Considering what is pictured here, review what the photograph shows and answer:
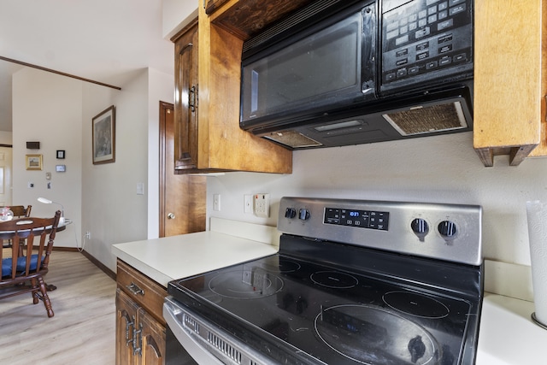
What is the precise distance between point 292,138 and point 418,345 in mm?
794

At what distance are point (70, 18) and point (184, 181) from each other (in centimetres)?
166

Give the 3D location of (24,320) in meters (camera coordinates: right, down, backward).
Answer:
(-2.16, 1.20, -2.19)

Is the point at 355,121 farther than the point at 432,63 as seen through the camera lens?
Yes

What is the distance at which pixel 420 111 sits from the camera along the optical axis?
69cm

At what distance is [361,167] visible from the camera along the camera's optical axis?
1.03 m

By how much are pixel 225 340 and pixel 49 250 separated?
2.67 meters

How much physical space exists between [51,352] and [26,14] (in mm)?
2375

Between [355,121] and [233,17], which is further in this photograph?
[233,17]

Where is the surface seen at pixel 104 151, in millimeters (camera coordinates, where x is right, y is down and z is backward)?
(-2317, -422, -3477)

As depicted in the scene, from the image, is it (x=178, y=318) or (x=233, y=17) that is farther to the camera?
(x=233, y=17)

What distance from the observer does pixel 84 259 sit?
3922mm

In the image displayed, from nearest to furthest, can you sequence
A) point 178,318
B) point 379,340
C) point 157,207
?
point 379,340
point 178,318
point 157,207

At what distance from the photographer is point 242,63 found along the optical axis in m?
1.06

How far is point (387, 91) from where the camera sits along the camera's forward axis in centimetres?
65

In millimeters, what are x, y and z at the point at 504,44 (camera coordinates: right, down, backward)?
(426, -255, -467)

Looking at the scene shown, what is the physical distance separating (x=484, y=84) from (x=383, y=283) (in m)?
0.63

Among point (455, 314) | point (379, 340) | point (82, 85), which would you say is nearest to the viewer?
point (379, 340)

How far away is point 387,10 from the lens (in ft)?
2.13

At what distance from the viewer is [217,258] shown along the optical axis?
1.07 metres

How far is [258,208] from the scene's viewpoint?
1387mm

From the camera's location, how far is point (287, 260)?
3.52 ft

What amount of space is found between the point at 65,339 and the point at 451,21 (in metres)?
2.87
